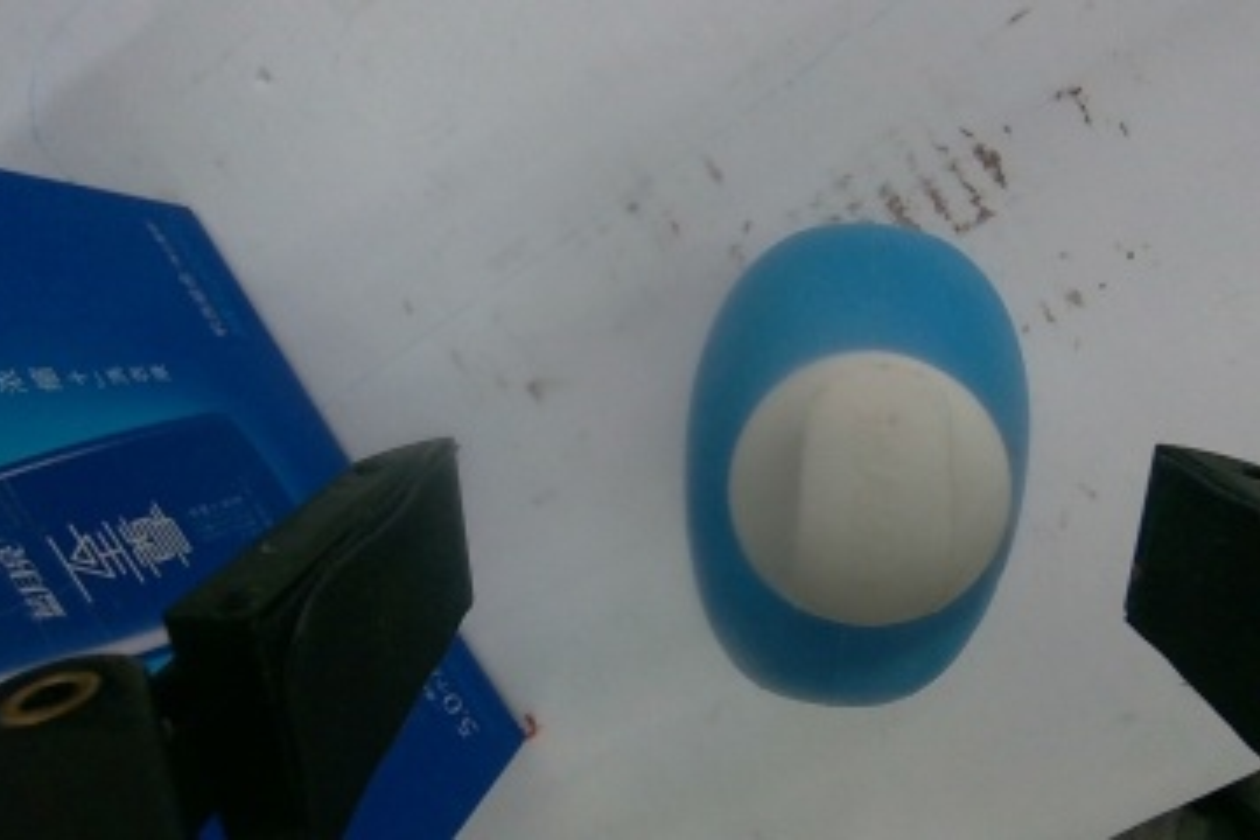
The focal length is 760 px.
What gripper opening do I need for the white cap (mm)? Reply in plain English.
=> The real-world width of the white cap is close to 32 millimetres.
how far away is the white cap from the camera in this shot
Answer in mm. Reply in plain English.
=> Along the camera's viewing axis, the white cap is 83 millimetres out.
